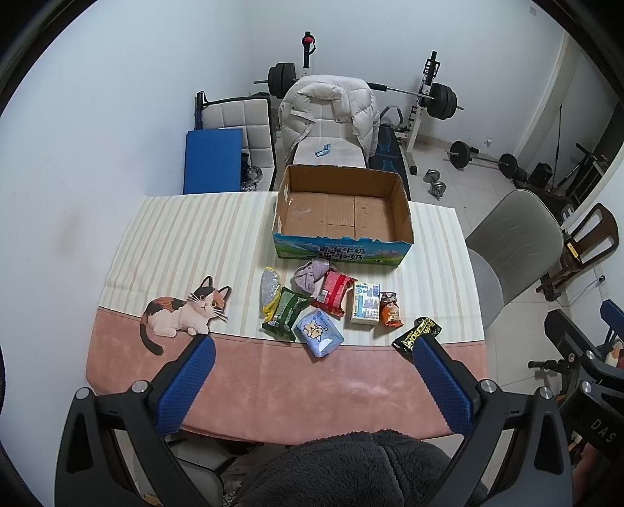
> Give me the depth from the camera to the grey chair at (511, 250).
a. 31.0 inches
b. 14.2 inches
a.
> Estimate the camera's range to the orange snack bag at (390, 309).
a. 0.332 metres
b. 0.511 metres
b.
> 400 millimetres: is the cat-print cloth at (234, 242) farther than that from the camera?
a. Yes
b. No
a.
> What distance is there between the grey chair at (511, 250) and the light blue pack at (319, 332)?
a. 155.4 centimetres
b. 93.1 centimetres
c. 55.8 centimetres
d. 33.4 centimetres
b.
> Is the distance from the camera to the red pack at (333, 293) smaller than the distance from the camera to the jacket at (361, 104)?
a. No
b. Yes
b.
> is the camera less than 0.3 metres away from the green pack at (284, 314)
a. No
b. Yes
a.
